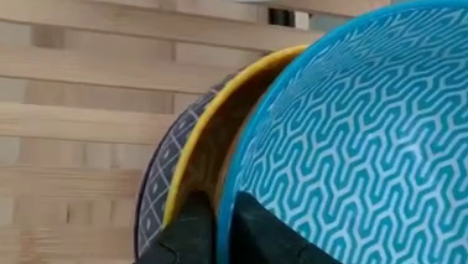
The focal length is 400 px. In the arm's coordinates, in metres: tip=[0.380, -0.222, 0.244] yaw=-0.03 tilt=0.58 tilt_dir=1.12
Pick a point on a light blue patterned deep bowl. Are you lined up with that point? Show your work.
Light blue patterned deep bowl: at (405, 155)
Going straight down, the gripper lands at: (158, 209)
Offset right in the image: about 0.070 m
Offset up in the image: about 0.018 m
Image right, in the arm's axes = (cos(yaw), sin(yaw)) = (cos(-0.03), sin(-0.03)) = (1.000, -0.030)
Image up, in the arm's axes = (-sin(yaw), cos(yaw)) = (0.030, 1.000)
Move = offset right * image right + offset up * image up = 0.070 * (1.000, -0.030) + 0.018 * (0.030, 1.000) = (0.071, 0.016) m
Goal = tip + move = (0.380, -0.222) + (0.071, 0.016) = (0.451, -0.206) m
Length of the move = sqrt(0.071^2 + 0.016^2) = 0.073 m
Lined up (within 0.02 m)? 0.073 >= 0.02, so no
